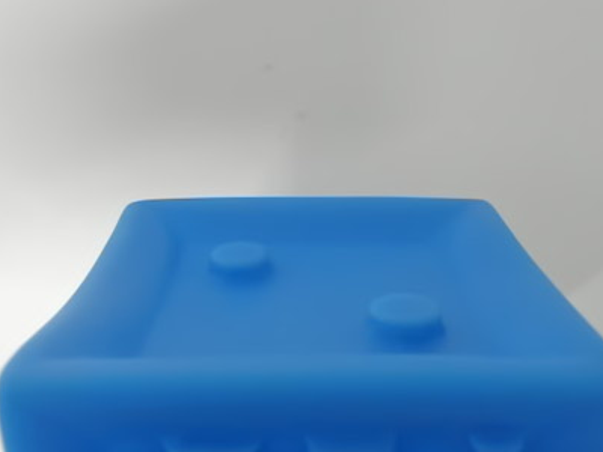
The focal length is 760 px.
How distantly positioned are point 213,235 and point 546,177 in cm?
7.7

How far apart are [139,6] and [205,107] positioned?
0.022m

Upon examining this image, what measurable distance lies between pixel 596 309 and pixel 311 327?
0.099m

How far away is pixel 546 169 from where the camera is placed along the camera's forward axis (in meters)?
0.147

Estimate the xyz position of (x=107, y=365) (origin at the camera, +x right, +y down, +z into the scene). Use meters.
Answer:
(-0.017, 0.012, 0.069)

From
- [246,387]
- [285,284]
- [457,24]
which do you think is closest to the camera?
[246,387]

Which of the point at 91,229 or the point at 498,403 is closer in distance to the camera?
the point at 498,403

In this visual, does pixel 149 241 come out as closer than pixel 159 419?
No

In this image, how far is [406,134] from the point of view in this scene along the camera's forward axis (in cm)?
14.6

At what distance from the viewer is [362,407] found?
67mm

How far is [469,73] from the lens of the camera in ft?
0.466

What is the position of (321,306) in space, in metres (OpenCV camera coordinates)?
(0.002, 0.009, 0.082)

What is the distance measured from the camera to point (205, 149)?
0.488 ft

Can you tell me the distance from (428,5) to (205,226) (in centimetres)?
6.5

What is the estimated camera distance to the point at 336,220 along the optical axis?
0.338ft

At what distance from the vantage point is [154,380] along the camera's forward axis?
6.8cm

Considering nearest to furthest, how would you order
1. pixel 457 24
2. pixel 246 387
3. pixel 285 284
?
pixel 246 387
pixel 285 284
pixel 457 24

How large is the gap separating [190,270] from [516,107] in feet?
0.264

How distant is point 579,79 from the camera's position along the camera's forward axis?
14.2 centimetres

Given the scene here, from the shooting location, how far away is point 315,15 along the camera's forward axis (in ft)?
0.459

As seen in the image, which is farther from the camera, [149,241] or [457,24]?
[457,24]

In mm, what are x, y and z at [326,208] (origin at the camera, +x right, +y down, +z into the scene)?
(3, -2, 104)
